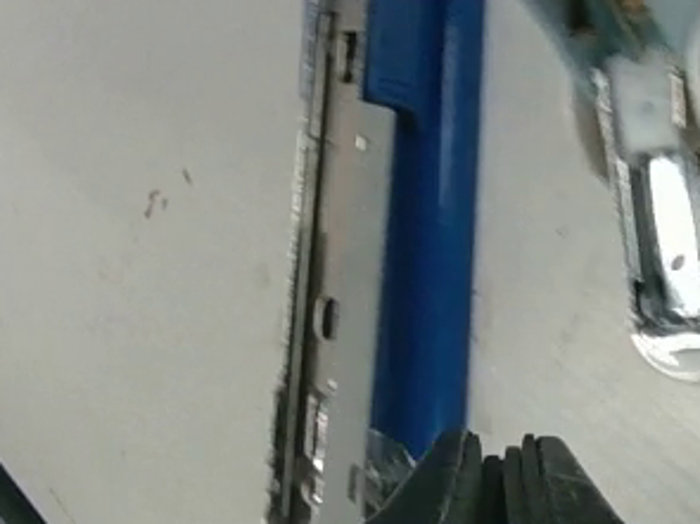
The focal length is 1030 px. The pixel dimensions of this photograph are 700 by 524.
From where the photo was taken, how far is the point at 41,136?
0.342 m

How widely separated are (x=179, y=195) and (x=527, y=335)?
11.9 centimetres

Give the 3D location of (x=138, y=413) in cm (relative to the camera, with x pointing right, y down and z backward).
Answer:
(-5.9, 4.4, -30.7)

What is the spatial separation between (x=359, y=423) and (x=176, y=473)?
0.306ft

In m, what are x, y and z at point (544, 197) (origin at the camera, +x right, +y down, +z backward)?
(0.042, -0.014, -0.221)

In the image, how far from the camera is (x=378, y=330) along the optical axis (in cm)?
22.3

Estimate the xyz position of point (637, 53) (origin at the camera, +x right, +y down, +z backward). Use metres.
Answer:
(0.052, -0.038, -0.183)

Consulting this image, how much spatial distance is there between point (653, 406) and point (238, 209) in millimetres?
128

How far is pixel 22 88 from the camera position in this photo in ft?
1.143

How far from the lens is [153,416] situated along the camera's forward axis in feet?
0.995

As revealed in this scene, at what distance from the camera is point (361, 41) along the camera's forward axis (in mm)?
220

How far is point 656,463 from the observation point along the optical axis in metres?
0.201

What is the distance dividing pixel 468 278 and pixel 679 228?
0.059 m

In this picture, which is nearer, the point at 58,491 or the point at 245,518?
the point at 245,518

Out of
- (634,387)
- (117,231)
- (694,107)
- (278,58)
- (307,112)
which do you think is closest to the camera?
(694,107)

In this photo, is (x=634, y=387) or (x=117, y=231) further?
(x=117, y=231)

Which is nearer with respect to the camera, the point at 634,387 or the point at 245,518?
the point at 634,387

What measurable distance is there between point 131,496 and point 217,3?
14.1 centimetres

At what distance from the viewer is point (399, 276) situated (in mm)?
229

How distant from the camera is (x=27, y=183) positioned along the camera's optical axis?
0.345 metres

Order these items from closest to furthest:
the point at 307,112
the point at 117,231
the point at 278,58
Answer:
1. the point at 307,112
2. the point at 278,58
3. the point at 117,231

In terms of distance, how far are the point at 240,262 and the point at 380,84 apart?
0.263ft

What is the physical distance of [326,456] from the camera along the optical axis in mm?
216
